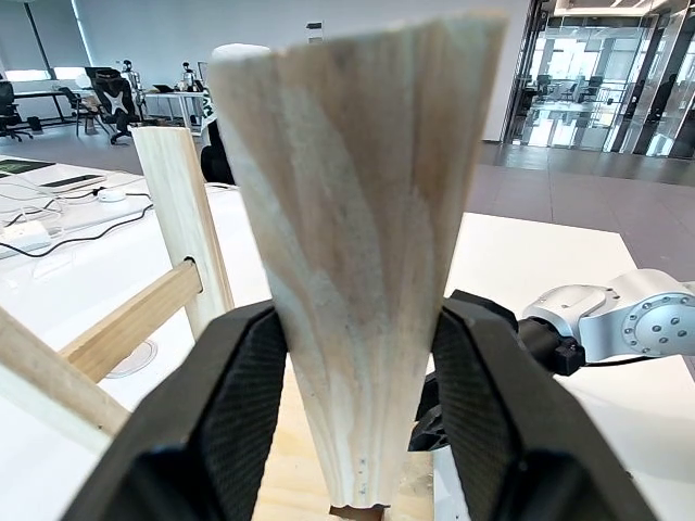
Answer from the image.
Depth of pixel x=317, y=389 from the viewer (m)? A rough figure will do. It's about 0.10 metres away.
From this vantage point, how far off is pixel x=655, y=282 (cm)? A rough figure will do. Close to 27 centimetres.
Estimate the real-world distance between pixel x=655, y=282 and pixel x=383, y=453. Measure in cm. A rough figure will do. Roughly 29 centimetres in a straight line.
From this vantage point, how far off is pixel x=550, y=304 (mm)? Looks like 294 millimetres.
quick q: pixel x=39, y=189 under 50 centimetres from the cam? no
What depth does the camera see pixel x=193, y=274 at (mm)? Roughly 213 millimetres from the viewpoint.
